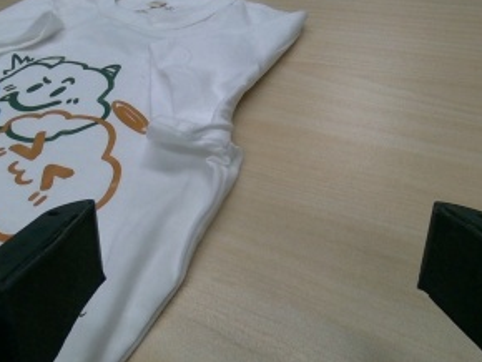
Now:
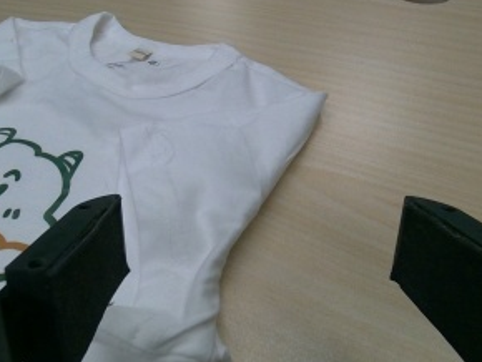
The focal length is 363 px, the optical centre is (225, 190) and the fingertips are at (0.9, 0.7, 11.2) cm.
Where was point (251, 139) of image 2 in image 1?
[250, 39]
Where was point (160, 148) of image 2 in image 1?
[180, 54]
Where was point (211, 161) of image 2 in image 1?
[220, 55]
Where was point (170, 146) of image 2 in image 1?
[188, 52]
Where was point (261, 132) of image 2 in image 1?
[257, 35]
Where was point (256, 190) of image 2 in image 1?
[255, 65]
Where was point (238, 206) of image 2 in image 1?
[242, 75]
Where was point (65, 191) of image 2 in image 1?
[111, 86]
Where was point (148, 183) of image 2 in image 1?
[174, 71]
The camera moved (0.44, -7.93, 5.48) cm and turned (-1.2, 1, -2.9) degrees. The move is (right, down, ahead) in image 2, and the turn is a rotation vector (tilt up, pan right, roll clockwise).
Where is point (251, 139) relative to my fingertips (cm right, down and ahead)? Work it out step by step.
Match in image 1: (250, 39)
Lens distortion: small
With the camera's turn undone = (250, 39) rotated by (1.2, -1, 2.9) degrees = (252, 32)
Parallax in y = 32 − 139 = -107 px
Pixels from centre = 32 − 190 = -158 px
Depth = (focal length × move down − pixels from centre × move ahead) ÷ parallax = (363 × (-7.93) − (-158) × 5.48) ÷ (-107) = (-2878.59 − (-865.84)) ÷ (-107) = -2012.75 ÷ (-107) = 18.8 cm
Right of the camera = (x − centre x) × depth ÷ focal length = (251 − 225) × 18.8 ÷ 363 = 1.3 cm
Down from the camera = (y − centre y) × depth ÷ focal length = (139 − 190) × 18.8 ÷ 363 = -2.6 cm
From the fingertips = (right, down, depth) − fingertips = (1.3, -2.6, 18.8) − (0.9, 0.7, 11.2) = (0.4, -3.3, 7.6) cm
Would closing now pinch that exact spot? no
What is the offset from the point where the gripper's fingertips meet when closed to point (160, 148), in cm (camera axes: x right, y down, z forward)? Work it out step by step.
Match in image 1: (180, 54)
Lens distortion: small
With the camera's turn undone = (180, 54) rotated by (1.2, -1, 2.9) degrees = (180, 43)
Parallax in y = 43 − 148 = -105 px
Pixels from centre = 43 − 190 = -147 px
Depth = (focal length × move down − pixels from centre × move ahead) ÷ parallax = (363 × (-7.93) − (-147) × 5.48) ÷ (-105) = (-2878.59 − (-805.56)) ÷ (-105) = -2073.03 ÷ (-105) = 19.7 cm
Right of the camera = (x − centre x) × depth ÷ focal length = (160 − 225) × 19.7 ÷ 363 = -3.5 cm
Down from the camera = (y − centre y) × depth ÷ focal length = (148 − 190) × 19.7 ÷ 363 = -2.3 cm
From the fingertips = (right, down, depth) − fingertips = (-3.5, -2.3, 19.7) − (0.9, 0.7, 11.2) = (-4.4, -3.0, 8.5) cm
Would closing now pinch that exact spot? no
